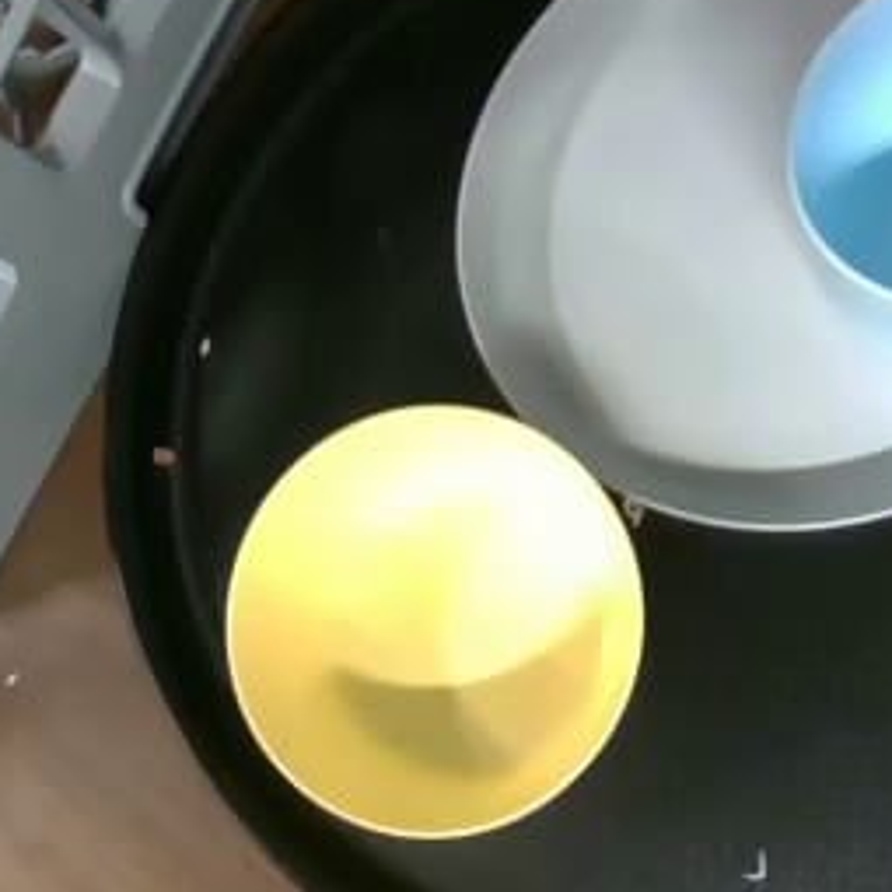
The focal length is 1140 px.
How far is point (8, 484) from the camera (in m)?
0.415
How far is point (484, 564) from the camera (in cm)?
35.5
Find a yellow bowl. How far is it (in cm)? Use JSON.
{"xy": [435, 589], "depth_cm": 36.0}
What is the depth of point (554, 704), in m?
0.337
